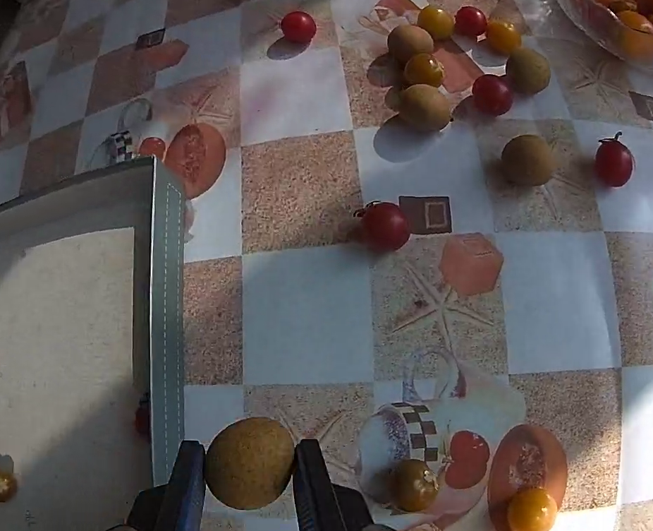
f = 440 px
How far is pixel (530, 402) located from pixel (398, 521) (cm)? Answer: ~8.1 cm.
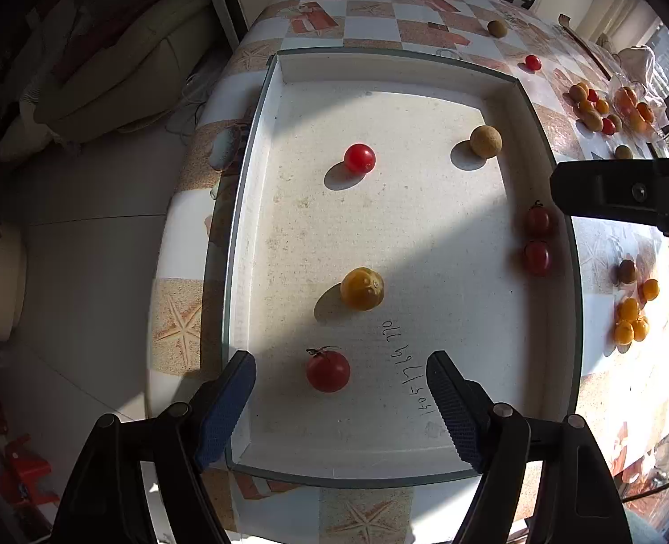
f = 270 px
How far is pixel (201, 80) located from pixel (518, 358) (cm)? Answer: ~142.6 cm.
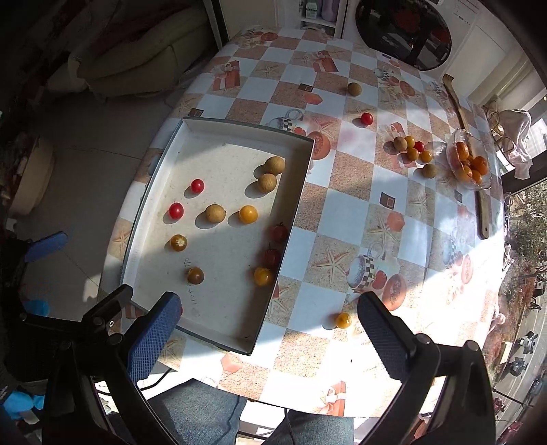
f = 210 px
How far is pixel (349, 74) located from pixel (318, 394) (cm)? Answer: ~57.7 cm.
